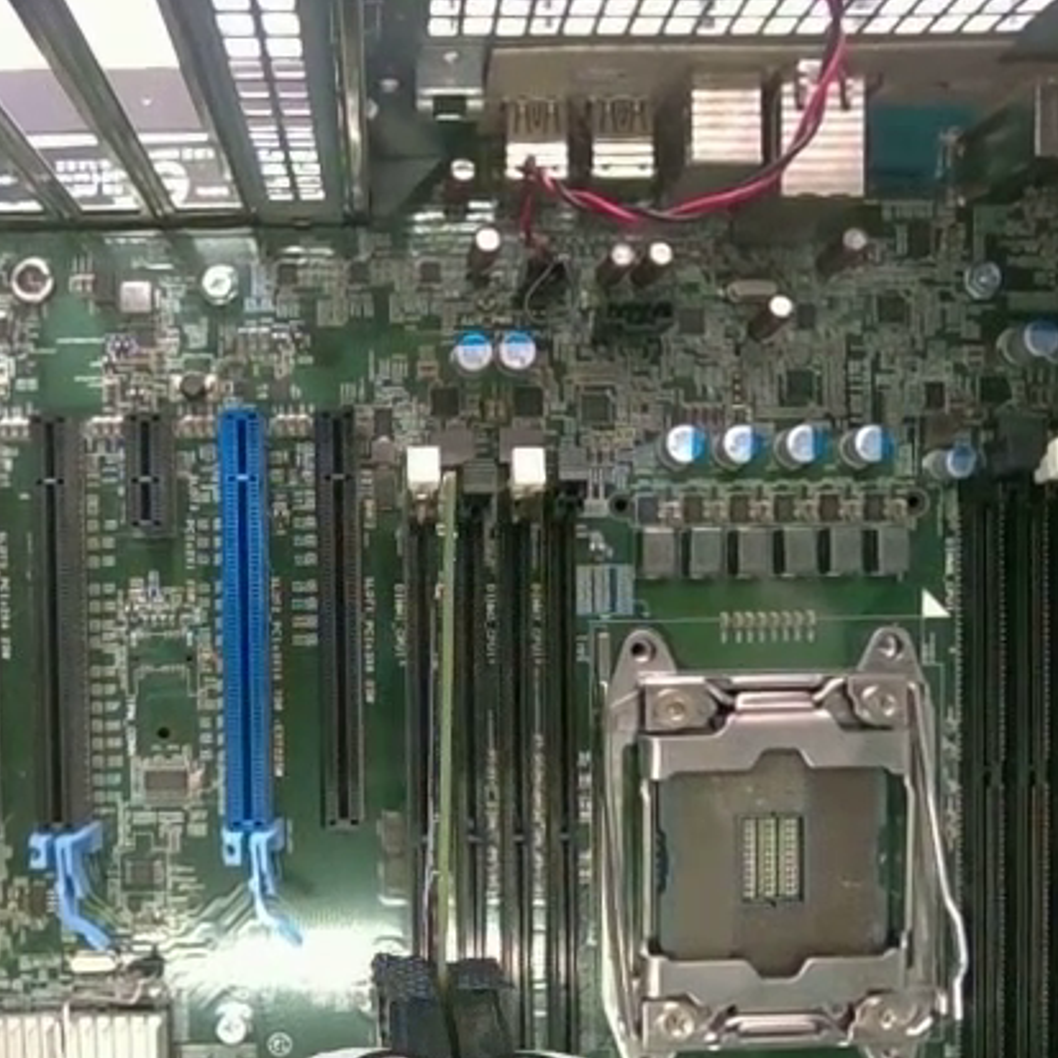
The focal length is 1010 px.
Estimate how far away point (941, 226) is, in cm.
22.6
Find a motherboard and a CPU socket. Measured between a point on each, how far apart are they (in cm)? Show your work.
Motherboard: at (252, 616), depth ≈ 21.9 cm
CPU socket: at (777, 903), depth ≈ 22.5 cm
Gap across the image ≈ 13.3 cm
Depth gap = 22.5 − 21.9 = 0.6 cm
Total distance = √(gap across the image² + depth gap²) = √(13.3² + 0.6²) = 13.3 cm
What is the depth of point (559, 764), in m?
0.225
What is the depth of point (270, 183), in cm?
20.2
